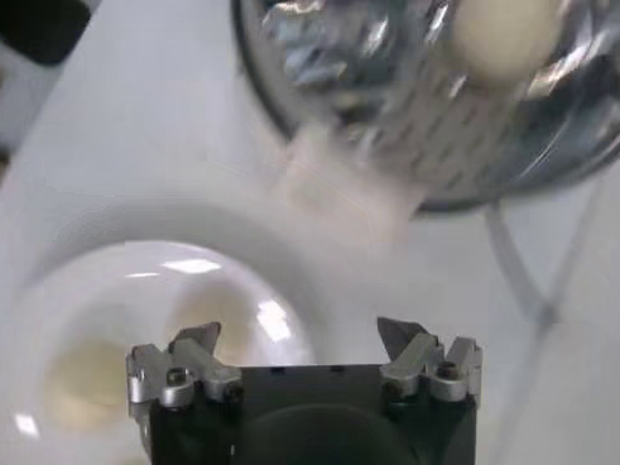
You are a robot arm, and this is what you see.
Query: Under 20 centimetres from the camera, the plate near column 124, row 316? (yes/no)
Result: no
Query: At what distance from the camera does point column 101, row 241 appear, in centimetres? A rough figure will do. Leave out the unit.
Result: 40
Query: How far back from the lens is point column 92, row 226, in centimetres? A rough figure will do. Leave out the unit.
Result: 40
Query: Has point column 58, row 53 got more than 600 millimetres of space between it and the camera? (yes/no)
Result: yes
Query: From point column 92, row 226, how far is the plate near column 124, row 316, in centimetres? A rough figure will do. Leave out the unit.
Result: 9
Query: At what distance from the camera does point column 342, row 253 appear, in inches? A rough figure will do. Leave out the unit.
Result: 18
